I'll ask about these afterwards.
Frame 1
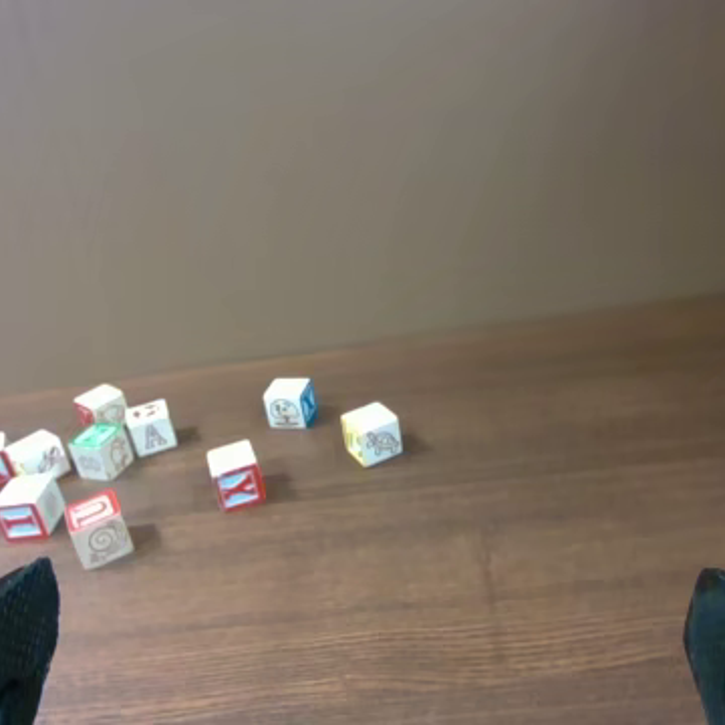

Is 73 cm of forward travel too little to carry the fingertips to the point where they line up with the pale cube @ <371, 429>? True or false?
False

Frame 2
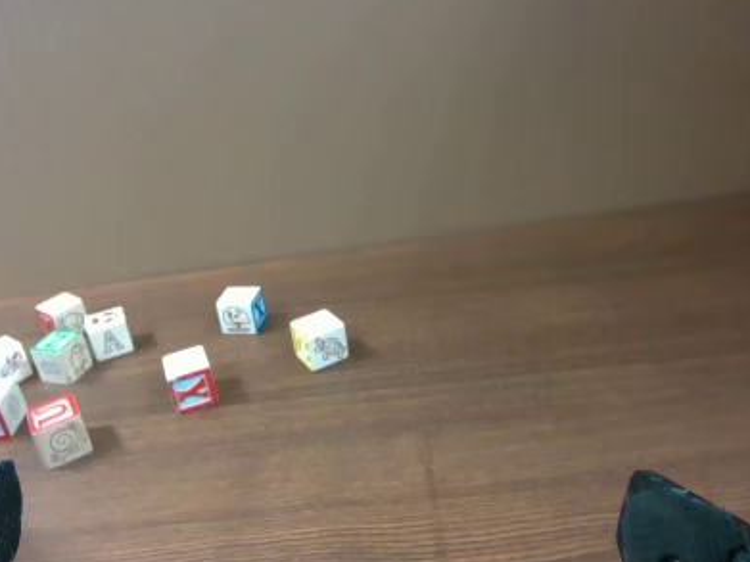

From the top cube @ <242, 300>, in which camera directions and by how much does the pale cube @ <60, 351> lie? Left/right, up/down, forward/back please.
Left 13.5 cm; down 3.8 cm; back 3.3 cm

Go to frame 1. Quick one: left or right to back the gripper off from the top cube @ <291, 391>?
Right

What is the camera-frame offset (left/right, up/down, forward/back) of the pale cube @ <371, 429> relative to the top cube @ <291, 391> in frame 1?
Right 6.2 cm; down 2.3 cm; back 5.9 cm

